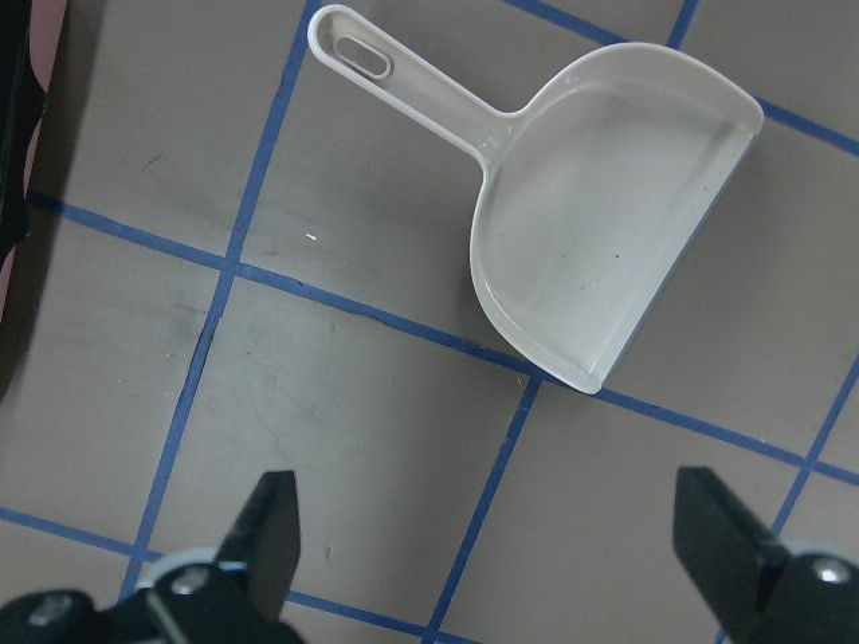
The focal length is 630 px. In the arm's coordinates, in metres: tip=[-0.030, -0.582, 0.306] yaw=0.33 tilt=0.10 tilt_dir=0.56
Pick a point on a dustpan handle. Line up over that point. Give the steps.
Dustpan handle: pixel (344, 39)
Going straight down, the gripper lands at: (425, 298)
Error right in the image ~ -0.046 m
Error up in the image ~ 0.163 m
Image right, in the arm's axes = (cos(yaw), sin(yaw)) = (cos(0.33), sin(0.33)) = (0.946, 0.324)
Image up, in the arm's axes = (-sin(yaw), cos(yaw)) = (-0.324, 0.946)
Move = error right * image right + error up * image up = -0.046 * (0.946, 0.324) + 0.163 * (-0.324, 0.946) = (-0.096, 0.139) m
Target = tip + move = (-0.030, -0.582) + (-0.096, 0.139) = (-0.126, -0.443) m
Distance to move = sqrt((-0.096)**2 + 0.139**2) = 0.169 m
Lined up to begin with (within 0.02 m)? 0.169 >= 0.02, so no
